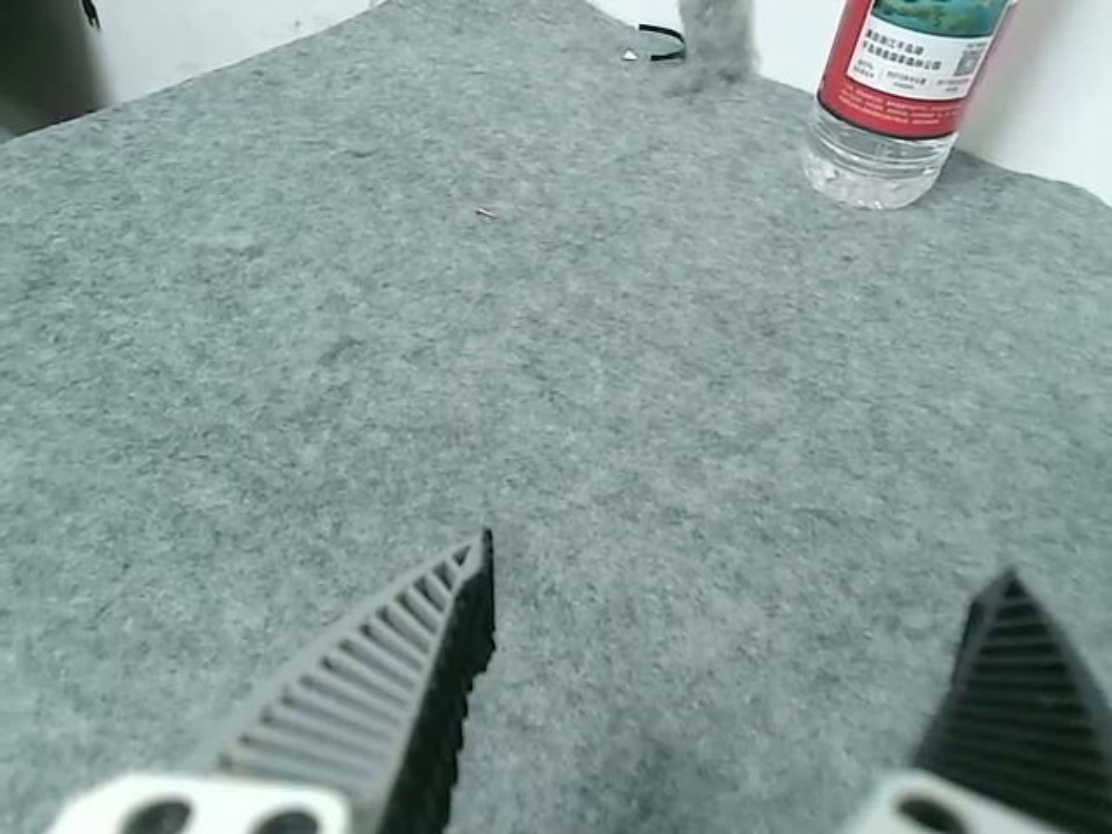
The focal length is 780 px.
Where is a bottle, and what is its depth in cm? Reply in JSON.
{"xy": [906, 61], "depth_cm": 30.3}
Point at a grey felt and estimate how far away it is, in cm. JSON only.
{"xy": [754, 421], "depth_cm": 26.0}
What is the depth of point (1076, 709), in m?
0.08
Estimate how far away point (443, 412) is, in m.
0.25
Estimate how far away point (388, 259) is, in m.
0.30
